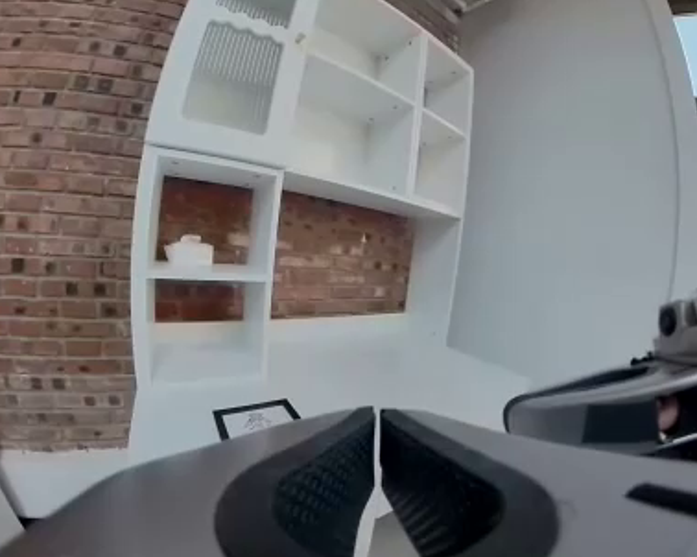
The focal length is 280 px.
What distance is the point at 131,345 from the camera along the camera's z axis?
74.6 cm

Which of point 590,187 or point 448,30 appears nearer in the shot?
point 590,187

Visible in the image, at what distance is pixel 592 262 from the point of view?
3.177ft

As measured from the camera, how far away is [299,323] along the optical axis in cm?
96.0

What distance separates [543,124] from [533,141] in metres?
0.100

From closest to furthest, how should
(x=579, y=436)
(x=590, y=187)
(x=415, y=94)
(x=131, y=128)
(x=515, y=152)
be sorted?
(x=579, y=436) < (x=131, y=128) < (x=415, y=94) < (x=590, y=187) < (x=515, y=152)

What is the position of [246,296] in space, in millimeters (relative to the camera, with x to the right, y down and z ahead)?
(-300, 52, 797)

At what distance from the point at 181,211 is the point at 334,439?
898 mm

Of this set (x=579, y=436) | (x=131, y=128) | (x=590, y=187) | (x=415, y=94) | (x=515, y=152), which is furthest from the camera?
(x=515, y=152)

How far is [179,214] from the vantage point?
776 millimetres

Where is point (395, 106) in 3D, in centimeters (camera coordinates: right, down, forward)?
(14.7, -56.8, 81.4)

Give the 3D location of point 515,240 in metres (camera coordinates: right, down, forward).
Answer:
(0.835, -0.189, 1.247)

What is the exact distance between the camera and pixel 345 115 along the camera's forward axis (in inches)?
36.33

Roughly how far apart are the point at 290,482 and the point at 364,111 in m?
1.048

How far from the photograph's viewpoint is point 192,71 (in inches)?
18.18

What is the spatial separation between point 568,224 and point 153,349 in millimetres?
1626

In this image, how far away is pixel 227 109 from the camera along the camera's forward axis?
518mm

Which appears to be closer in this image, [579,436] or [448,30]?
[579,436]

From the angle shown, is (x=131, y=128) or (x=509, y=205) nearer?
(x=131, y=128)

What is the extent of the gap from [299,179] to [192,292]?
1.607ft

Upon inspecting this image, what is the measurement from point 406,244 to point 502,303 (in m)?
0.593

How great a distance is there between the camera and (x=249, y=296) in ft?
2.512

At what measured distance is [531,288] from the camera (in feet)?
3.896
